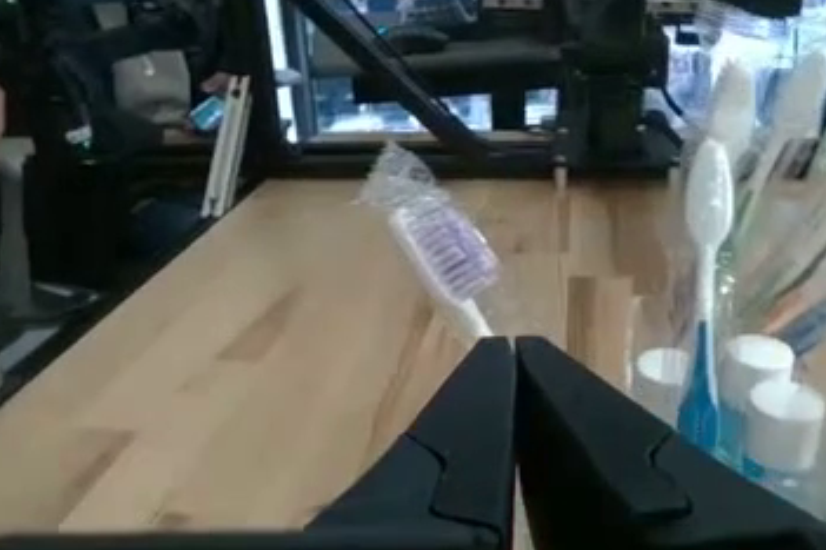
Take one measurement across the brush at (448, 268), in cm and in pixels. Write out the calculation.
Actual span ≈ 2.1 cm
Endpoints: (423, 285), (486, 243)
Span in the image = sqrt((486 - 423)^2 + (285 - 243)^2) = 76 px
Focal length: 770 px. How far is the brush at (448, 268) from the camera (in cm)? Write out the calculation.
Distance from the camera = focal length * actual span / span in the image = 770 * 2.1 / 76 = 21.3 cm
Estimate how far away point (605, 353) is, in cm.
43.4
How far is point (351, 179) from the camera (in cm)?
74.5
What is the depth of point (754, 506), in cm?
6.0
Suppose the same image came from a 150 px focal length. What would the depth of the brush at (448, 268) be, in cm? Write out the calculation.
Distance from the camera = focal length * actual span / span in the image = 150 * 2.1 / 76 = 4.1 cm
